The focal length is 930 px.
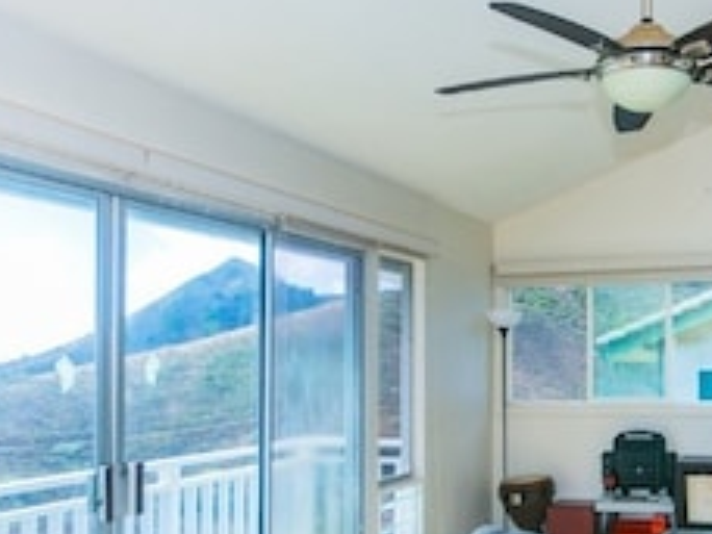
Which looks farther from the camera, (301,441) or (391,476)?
(391,476)

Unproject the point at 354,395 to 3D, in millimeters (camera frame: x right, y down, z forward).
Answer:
(19, 668, 4824)

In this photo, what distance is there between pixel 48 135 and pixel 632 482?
14.0 ft

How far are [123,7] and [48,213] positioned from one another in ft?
2.35

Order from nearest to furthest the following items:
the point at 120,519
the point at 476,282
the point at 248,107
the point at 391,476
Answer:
the point at 120,519 < the point at 248,107 < the point at 391,476 < the point at 476,282

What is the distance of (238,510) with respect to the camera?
15.0ft

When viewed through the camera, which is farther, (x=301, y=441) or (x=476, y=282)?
(x=476, y=282)

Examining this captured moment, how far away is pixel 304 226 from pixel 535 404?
2.83 m

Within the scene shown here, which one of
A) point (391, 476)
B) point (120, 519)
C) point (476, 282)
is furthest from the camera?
point (476, 282)

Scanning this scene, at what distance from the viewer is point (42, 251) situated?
10.4 feet

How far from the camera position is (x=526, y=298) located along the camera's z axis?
6514mm

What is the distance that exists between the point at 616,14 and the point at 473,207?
2.33m

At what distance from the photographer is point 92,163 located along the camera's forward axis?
122 inches

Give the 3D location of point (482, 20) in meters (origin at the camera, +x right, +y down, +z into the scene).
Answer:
(0.50, -0.92, 3.55)

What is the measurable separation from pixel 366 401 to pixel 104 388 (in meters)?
1.85

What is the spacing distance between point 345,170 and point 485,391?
7.86ft

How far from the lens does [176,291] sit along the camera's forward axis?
3.62 metres

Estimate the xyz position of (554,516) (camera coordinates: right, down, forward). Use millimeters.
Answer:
(1309, 1638, 5867)

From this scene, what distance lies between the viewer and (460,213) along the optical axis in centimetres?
603

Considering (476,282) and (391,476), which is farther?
(476,282)

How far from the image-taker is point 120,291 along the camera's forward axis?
3.26m

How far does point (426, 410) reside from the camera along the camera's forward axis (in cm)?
544

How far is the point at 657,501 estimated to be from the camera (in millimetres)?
5706
